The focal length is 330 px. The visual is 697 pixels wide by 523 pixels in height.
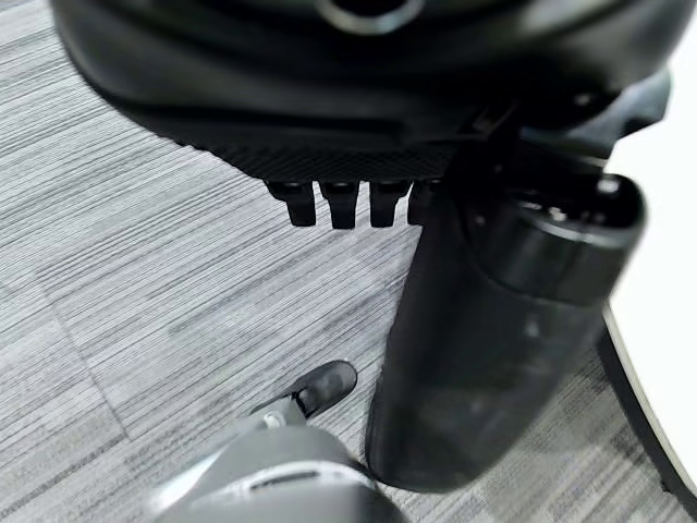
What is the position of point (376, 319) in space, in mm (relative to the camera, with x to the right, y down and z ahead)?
(21, 81, 607)

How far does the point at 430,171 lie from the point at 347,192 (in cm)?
6.4

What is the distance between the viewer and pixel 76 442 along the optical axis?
0.493 metres

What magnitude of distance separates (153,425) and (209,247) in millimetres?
297

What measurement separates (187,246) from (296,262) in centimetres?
19.1

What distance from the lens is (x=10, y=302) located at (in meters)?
0.522

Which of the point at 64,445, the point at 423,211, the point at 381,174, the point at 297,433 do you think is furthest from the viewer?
the point at 64,445

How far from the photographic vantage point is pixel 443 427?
67mm

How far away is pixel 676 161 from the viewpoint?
323mm

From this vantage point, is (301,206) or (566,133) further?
(301,206)

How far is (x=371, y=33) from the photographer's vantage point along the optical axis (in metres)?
0.038

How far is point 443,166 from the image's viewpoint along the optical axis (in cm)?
6.6

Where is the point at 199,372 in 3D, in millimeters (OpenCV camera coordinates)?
(-270, 158, 542)

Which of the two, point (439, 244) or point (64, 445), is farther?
point (64, 445)

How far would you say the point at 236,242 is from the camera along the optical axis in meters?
0.603

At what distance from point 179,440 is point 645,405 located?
590 mm

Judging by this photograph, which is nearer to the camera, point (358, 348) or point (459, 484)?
point (459, 484)

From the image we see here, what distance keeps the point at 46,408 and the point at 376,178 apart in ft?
2.224

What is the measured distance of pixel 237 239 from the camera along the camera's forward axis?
605mm

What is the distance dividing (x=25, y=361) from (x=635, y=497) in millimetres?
1066

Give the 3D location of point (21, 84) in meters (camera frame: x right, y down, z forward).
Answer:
(-0.660, -0.367, 0.617)

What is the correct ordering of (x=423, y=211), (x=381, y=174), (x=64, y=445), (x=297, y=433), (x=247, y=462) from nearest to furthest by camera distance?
(x=381, y=174) < (x=423, y=211) < (x=247, y=462) < (x=297, y=433) < (x=64, y=445)

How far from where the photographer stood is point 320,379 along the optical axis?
0.557 meters
